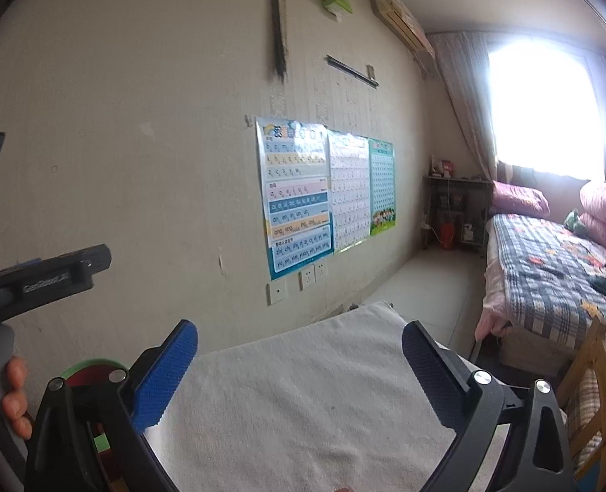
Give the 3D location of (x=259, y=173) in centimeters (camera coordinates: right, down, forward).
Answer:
(-14.5, -24.5, 82.3)

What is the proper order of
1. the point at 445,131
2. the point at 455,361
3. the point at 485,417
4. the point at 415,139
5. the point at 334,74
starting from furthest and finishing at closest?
the point at 445,131, the point at 415,139, the point at 334,74, the point at 455,361, the point at 485,417

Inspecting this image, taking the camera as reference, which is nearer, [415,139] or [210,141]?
[210,141]

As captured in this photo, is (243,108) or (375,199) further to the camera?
(375,199)

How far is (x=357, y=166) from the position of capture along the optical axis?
1.27 metres

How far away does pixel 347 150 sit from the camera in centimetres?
118.4

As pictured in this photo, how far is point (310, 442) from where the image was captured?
260mm

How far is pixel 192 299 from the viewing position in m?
0.70

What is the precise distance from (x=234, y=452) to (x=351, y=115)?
137.8 centimetres

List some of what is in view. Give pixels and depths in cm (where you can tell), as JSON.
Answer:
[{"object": "checked quilt", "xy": [559, 272]}, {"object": "white cloth-covered table", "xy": [299, 408], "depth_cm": 32.1}]

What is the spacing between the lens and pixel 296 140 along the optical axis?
926 mm

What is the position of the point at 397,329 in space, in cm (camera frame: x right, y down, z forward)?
(19.9, 17.6, 48.9)

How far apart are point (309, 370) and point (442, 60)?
305.1 cm

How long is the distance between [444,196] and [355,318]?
7.676ft

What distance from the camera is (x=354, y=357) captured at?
426 millimetres

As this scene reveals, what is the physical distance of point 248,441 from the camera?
0.26 metres

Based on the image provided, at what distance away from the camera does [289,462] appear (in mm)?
229

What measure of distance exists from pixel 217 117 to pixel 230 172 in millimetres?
179
